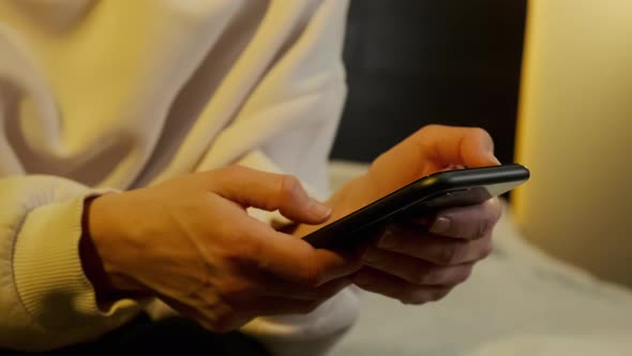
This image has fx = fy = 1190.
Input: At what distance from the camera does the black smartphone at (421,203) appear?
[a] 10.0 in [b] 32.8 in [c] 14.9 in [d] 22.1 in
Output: d
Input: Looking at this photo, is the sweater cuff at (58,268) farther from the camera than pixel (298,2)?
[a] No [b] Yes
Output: a
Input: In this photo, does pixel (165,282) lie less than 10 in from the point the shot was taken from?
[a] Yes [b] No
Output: b
